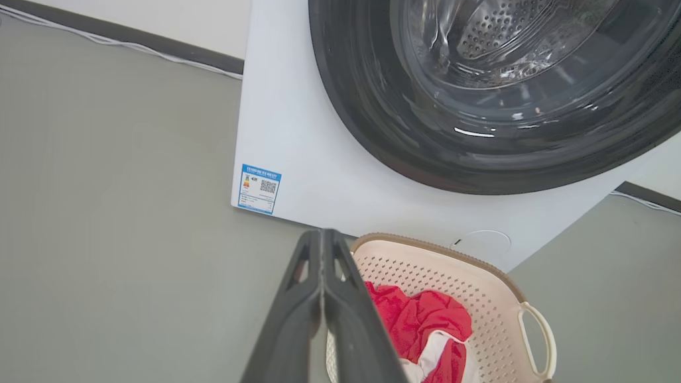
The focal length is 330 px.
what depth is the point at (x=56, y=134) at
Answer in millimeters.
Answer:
Around 613 mm.
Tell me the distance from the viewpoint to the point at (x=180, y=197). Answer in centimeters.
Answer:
Around 60.1 cm.
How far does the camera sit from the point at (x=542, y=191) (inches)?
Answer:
Around 20.9 in.
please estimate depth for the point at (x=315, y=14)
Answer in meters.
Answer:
Around 0.334 m.
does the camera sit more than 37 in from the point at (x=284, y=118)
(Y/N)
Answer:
N.
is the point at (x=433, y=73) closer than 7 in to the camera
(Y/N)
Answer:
N.
